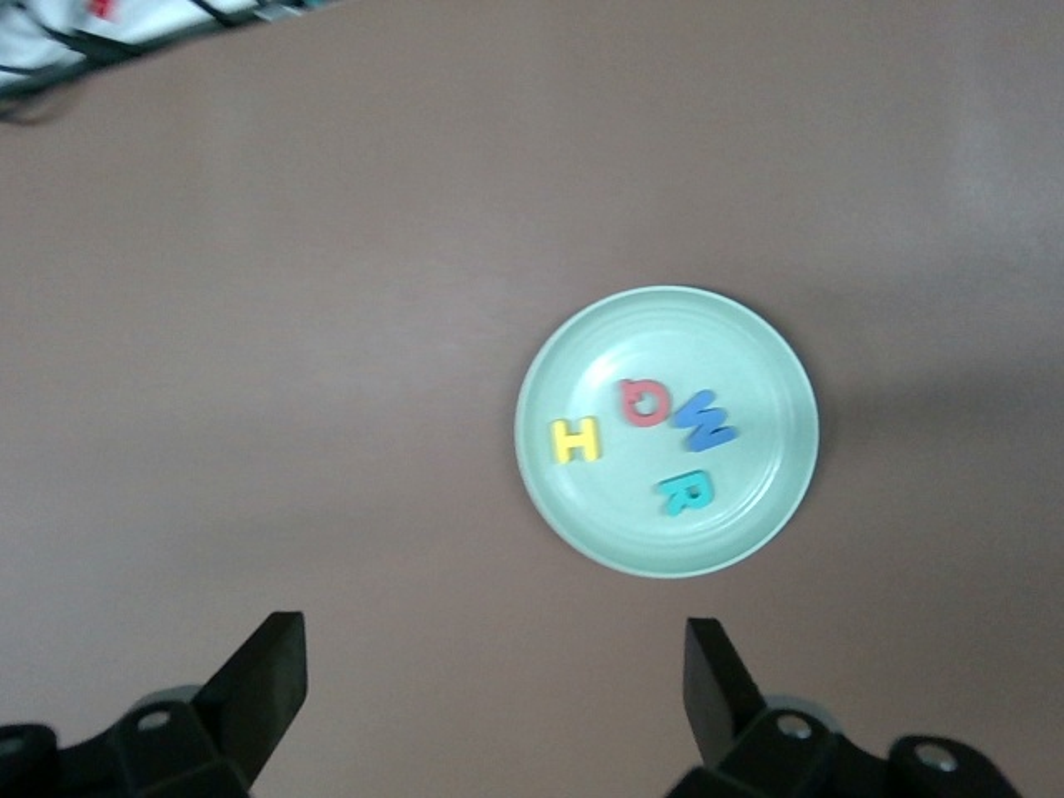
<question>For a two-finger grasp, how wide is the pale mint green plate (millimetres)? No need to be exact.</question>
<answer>approximately 200 mm</answer>
